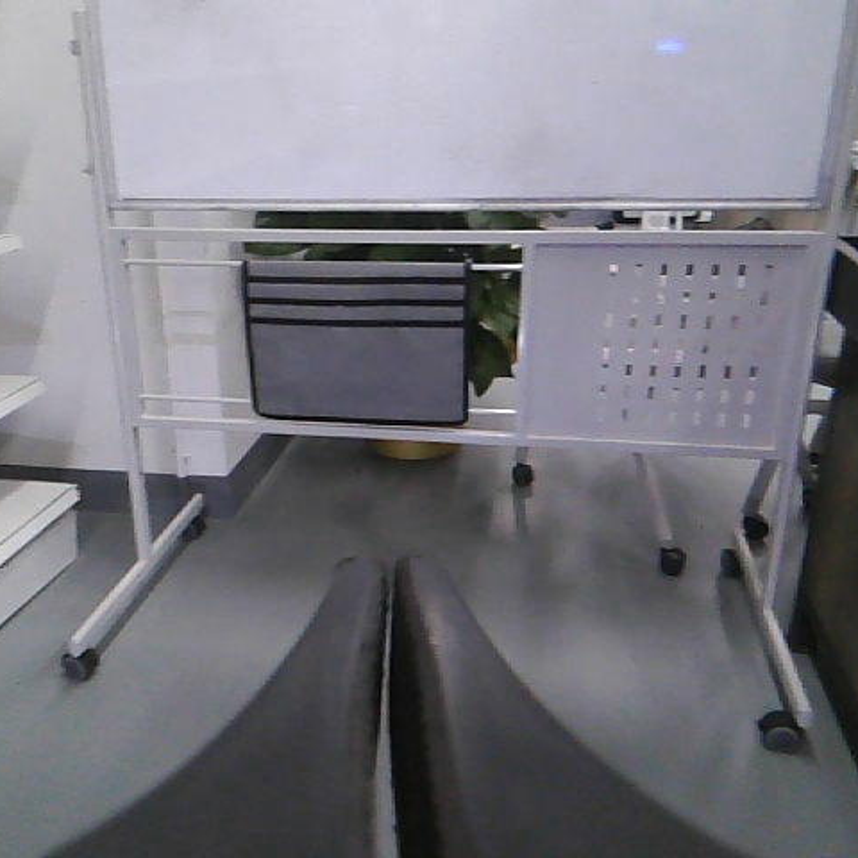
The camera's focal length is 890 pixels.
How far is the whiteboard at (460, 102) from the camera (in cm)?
141.4
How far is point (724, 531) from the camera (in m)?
2.087
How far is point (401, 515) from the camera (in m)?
2.188
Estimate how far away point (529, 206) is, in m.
1.446
